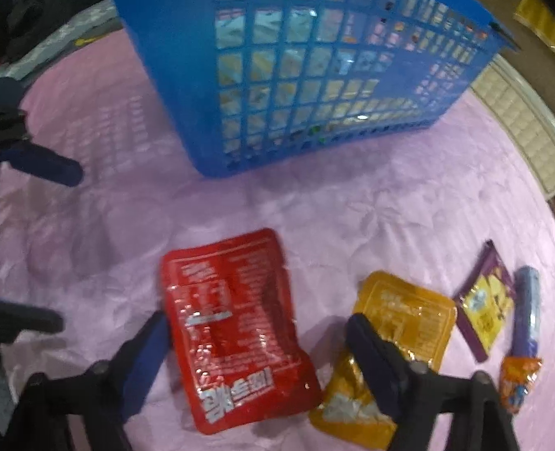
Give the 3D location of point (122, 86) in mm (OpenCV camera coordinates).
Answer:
(-135, -129, 172)

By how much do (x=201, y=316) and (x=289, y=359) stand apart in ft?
0.142

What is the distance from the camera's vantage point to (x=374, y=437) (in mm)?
83

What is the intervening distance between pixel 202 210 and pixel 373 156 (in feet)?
0.377

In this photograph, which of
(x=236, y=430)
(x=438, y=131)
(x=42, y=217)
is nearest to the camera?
(x=236, y=430)

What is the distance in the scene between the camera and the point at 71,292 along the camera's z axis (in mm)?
101

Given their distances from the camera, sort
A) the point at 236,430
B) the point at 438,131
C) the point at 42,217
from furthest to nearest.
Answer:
1. the point at 438,131
2. the point at 42,217
3. the point at 236,430

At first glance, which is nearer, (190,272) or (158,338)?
(158,338)

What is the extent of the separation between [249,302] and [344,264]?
5.2 centimetres

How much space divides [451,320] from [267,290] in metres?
0.107

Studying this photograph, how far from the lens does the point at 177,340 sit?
96mm

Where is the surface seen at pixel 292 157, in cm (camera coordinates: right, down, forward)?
(1.0, -4.1, 14.9)

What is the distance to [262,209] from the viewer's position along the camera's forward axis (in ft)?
0.433

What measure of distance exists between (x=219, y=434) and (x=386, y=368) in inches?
3.16

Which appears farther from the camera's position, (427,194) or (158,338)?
(427,194)

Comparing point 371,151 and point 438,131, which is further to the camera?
point 438,131

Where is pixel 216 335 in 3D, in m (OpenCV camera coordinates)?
(-0.026, 0.048, 0.100)

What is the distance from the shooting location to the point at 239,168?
0.444 feet

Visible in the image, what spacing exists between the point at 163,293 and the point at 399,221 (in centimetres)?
13.6

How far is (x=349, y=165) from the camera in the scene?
152 millimetres

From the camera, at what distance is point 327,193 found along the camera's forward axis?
0.141m

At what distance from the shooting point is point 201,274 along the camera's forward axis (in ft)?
0.365

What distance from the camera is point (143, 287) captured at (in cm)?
10.8
